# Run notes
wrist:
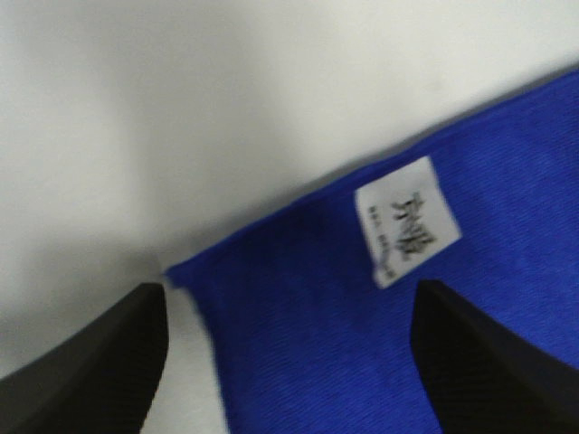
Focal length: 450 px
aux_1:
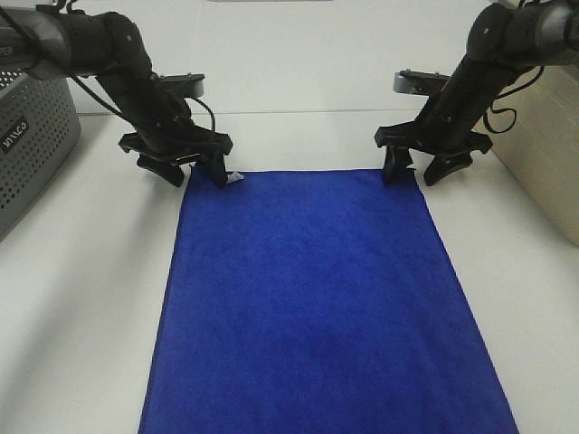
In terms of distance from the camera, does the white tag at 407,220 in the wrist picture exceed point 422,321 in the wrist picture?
Yes
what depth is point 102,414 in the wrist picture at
Around 8cm
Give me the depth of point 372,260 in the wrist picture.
Around 14cm
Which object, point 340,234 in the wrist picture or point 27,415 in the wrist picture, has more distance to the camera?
Point 340,234 in the wrist picture
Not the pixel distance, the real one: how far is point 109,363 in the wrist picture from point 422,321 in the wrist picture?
Around 7cm
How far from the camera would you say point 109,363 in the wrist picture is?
Around 9cm
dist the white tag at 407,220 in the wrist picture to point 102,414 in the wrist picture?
Around 10cm
